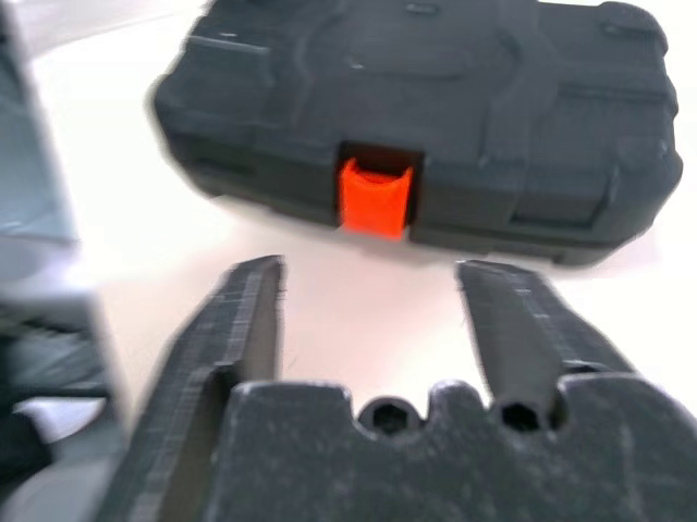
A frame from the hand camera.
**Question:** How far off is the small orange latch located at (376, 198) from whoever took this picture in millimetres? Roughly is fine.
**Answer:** 164

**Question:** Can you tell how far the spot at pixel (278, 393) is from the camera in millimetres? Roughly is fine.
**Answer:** 58

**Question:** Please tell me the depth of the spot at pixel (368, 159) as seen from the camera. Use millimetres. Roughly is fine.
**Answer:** 166

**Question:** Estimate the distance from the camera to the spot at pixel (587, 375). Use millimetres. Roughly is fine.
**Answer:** 60

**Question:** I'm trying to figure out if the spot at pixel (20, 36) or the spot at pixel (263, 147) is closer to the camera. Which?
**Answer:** spot at pixel (263, 147)

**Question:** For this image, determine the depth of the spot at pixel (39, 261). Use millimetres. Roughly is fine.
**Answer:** 377

